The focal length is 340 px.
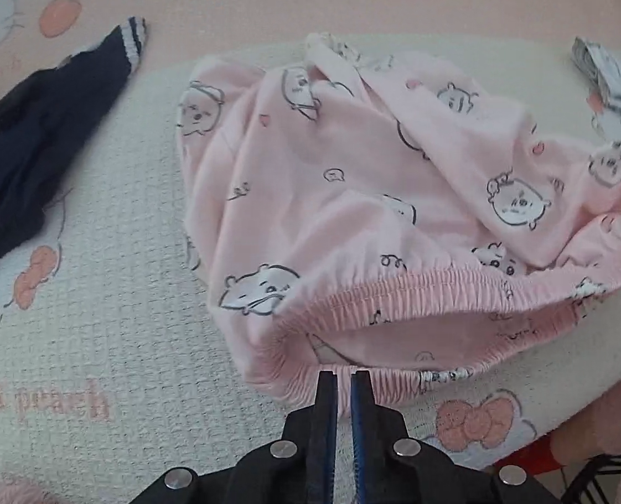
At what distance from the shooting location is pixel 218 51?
0.790 feet

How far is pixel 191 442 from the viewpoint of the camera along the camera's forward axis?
0.127 m

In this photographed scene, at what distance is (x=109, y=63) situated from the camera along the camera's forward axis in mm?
229

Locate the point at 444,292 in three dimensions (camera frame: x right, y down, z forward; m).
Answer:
(0.047, 0.014, 0.114)

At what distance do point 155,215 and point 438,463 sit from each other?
0.174m

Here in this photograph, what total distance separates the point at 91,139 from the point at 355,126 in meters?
0.186

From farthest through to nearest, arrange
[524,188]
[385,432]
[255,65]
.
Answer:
[255,65] > [524,188] > [385,432]

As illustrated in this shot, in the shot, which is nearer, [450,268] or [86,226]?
[450,268]

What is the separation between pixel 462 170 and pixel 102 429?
218 millimetres

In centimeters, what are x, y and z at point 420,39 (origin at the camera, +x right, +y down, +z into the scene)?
(9.3, -19.8, 25.7)

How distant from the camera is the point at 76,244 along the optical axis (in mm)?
168

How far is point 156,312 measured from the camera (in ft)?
0.498

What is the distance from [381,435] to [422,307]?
0.176ft

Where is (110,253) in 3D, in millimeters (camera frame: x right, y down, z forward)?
(-110, -3, 165)

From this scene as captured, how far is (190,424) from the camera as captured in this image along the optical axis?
131mm

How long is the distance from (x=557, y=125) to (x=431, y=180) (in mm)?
172

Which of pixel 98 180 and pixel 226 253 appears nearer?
pixel 226 253

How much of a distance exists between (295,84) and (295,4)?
194 mm

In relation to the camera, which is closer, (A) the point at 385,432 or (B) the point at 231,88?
(A) the point at 385,432

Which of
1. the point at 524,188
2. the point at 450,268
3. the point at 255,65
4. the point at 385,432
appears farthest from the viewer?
the point at 255,65

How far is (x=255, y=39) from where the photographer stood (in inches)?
9.78

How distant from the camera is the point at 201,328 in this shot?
0.149 meters

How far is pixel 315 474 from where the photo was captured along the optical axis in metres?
0.061
